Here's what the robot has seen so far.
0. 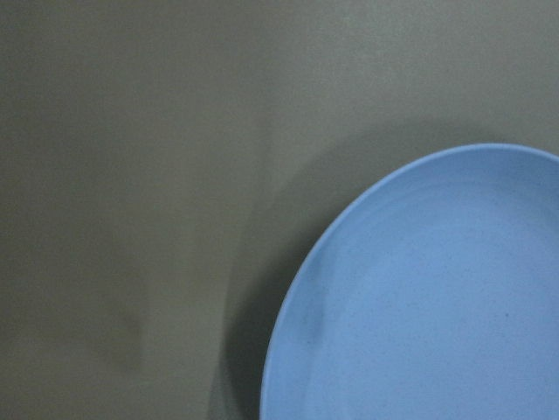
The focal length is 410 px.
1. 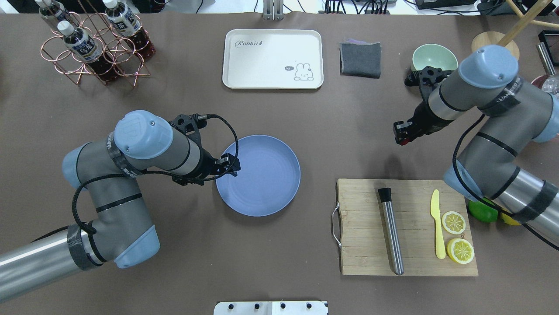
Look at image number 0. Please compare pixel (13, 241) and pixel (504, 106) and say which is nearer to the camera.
Pixel (13, 241)
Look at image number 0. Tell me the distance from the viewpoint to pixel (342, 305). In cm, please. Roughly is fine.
19 cm
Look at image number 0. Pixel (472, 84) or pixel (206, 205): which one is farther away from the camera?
Pixel (472, 84)
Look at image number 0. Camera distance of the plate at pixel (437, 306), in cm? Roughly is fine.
20 cm
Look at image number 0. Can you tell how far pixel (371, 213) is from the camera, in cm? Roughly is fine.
19 cm
